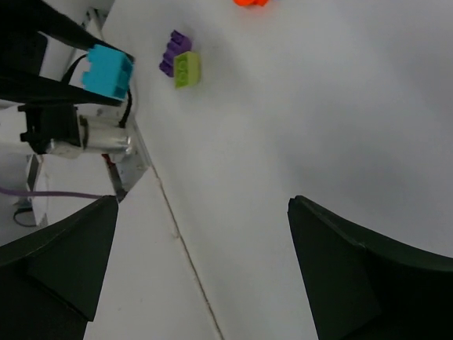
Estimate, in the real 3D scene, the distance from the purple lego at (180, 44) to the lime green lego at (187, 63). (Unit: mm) Roughly 39 mm in a straight line.
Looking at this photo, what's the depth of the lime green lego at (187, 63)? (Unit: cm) Roughly 42.1 cm from the viewpoint.
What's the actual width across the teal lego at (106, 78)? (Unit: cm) Something like 2.8 cm.
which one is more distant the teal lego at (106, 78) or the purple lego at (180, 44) I'd go with the purple lego.
